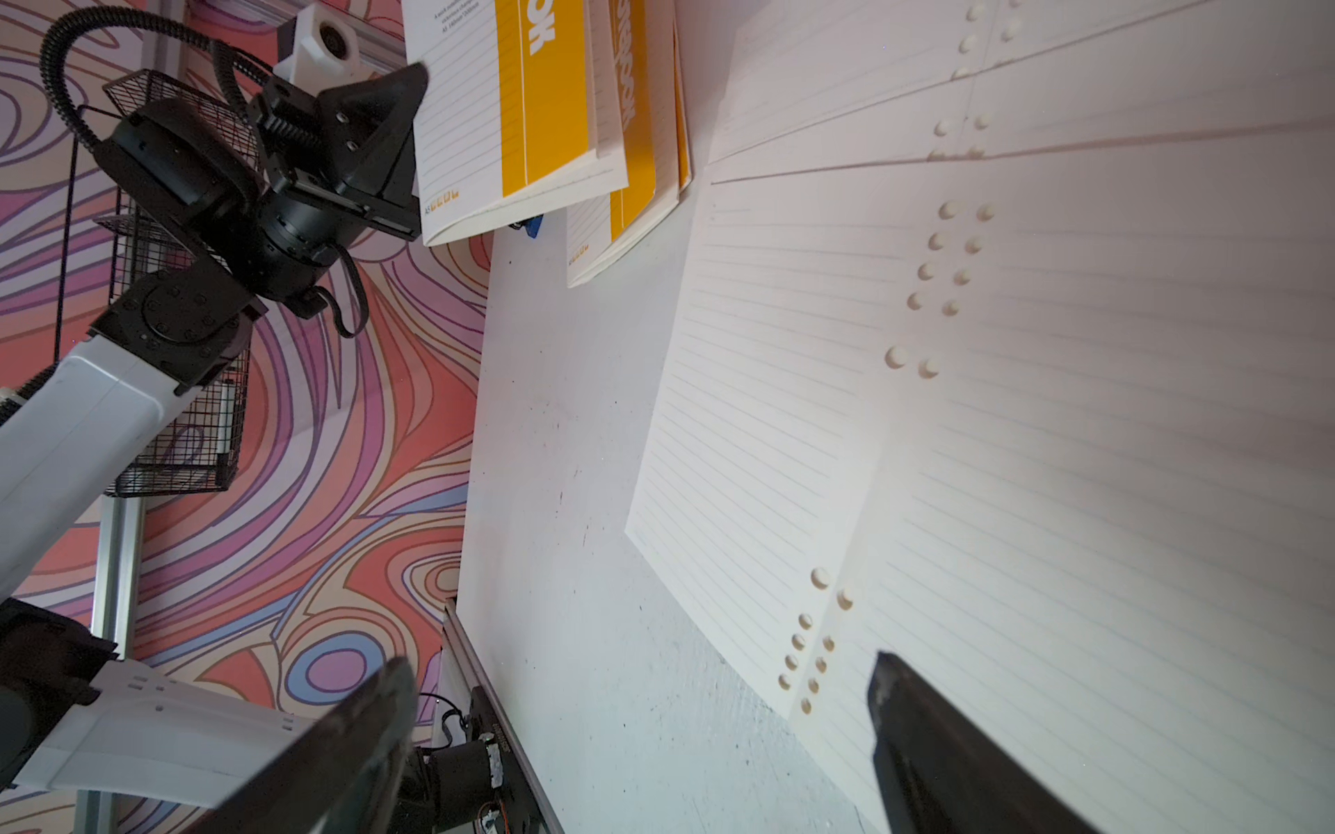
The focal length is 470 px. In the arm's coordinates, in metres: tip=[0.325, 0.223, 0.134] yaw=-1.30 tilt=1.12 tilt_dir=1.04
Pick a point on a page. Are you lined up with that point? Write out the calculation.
Page: at (1091, 566)
Going straight down, the gripper lands at: (929, 626)
Offset right in the image: about 0.045 m
Offset up in the image: about 0.022 m
Image right, in the arm's axes = (cos(yaw), sin(yaw)) = (cos(-1.30), sin(-1.30)) = (0.267, -0.964)
Image up, in the arm's axes = (-sin(yaw), cos(yaw)) = (0.964, 0.267)
Move = offset right * image right + offset up * image up = 0.045 * (0.267, -0.964) + 0.022 * (0.964, 0.267) = (0.033, -0.038) m
New position = tip + move = (0.325, 0.223) + (0.033, -0.038) = (0.358, 0.185) m
Distance to move = sqrt(0.033^2 + (-0.038)^2) = 0.050 m
Lined up (within 0.02 m)? 0.050 >= 0.02, so no
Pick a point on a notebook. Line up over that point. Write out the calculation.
Notebook: at (516, 126)
Going straight down, the gripper lands at: (929, 626)
Offset right in the image: about -0.122 m
Offset up in the image: about 0.221 m
Image right, in the arm's axes = (cos(yaw), sin(yaw)) = (cos(-1.30), sin(-1.30)) = (0.267, -0.964)
Image up, in the arm's axes = (-sin(yaw), cos(yaw)) = (0.964, 0.267)
Move = offset right * image right + offset up * image up = -0.122 * (0.267, -0.964) + 0.221 * (0.964, 0.267) = (0.180, 0.177) m
New position = tip + move = (0.325, 0.223) + (0.180, 0.177) = (0.505, 0.400) m
Distance to move = sqrt(0.180^2 + 0.177^2) = 0.252 m
Lined up already (within 0.02 m)? 0.252 >= 0.02, so no
